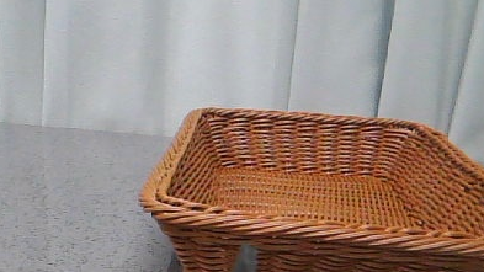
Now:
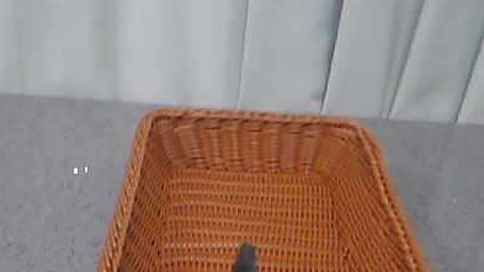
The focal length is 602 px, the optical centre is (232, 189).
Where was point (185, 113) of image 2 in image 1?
[235, 112]
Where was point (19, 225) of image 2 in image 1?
[58, 198]
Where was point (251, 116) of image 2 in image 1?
[304, 115]
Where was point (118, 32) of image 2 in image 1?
[168, 65]
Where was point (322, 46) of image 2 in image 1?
[370, 78]
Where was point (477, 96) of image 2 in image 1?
out of view
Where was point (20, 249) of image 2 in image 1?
[58, 212]
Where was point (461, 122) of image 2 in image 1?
out of view
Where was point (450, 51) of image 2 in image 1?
out of view
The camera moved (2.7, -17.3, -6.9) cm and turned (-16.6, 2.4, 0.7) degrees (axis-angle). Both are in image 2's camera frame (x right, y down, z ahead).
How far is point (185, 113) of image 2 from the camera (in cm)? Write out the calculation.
Match in image 1: (235, 112)
Lens distortion: small
Without the rotation = (235, 112) rotated by (16.6, -2.4, -0.7) degrees = (207, -78)
Disparity in y = -78 - 113 = -191 px
Pixels from centre = -78 - 189 = -267 px
Depth = (focal length * move down - pixels from centre * move ahead) / disparity = (602 * (-17.3) - (-267) * (-6.9)) / (-191) = (-10414.6 - 1842.3) / (-191) = -12256.9 / (-191) = 64.2 cm
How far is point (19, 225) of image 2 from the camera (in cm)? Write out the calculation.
Match in image 1: (58, 198)
Lens distortion: small
Without the rotation = (58, 198) rotated by (16.6, -2.4, -0.7) degrees = (22, 21)
Disparity in y = 21 - 225 = -204 px
Pixels from centre = 21 - 189 = -168 px
Depth = (focal length * move down - pixels from centre * move ahead) / disparity = (602 * (-17.3) - (-168) * (-6.9)) / (-204) = (-10414.6 - 1159.2) / (-204) = -11573.8 / (-204) = 56.7 cm
